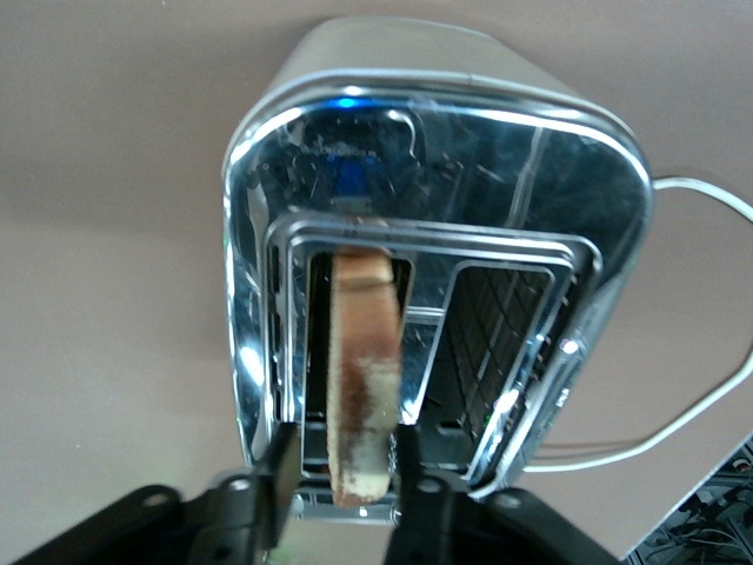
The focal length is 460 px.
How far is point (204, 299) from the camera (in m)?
0.390
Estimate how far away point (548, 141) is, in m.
0.139
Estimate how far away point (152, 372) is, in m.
0.437
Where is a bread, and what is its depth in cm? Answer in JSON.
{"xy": [365, 318], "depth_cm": 14.9}
